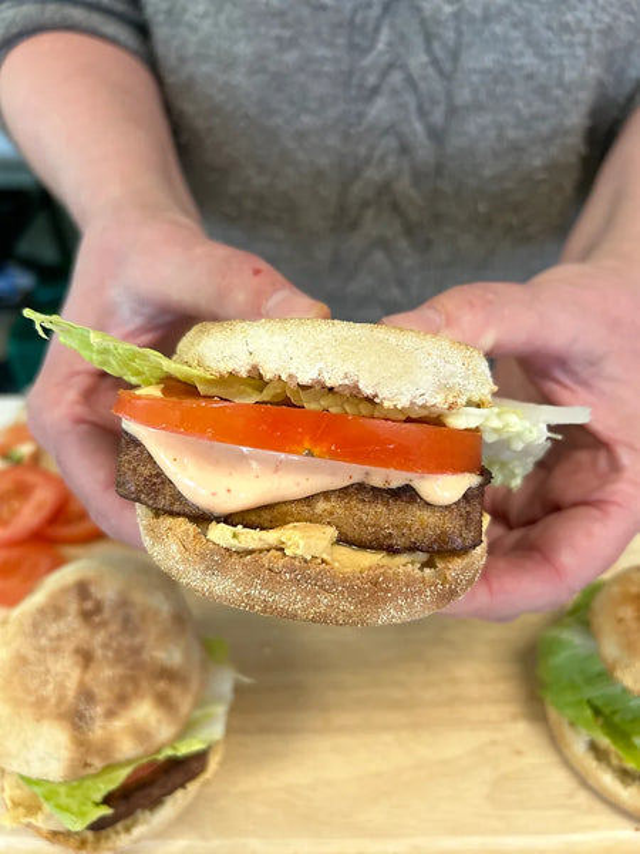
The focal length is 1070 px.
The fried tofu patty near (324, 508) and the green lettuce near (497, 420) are 5.3 centimetres apart.
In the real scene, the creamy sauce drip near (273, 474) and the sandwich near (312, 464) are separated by 1.0 centimetres, point to point.
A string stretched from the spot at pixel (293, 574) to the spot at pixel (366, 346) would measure 6.1 centimetres.
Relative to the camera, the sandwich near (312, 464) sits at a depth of 27.6 centimetres.
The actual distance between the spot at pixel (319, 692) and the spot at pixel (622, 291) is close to 17.6 centimetres.
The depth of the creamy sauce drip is 27.6 centimetres.
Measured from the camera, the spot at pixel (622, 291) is 35.1 centimetres away.
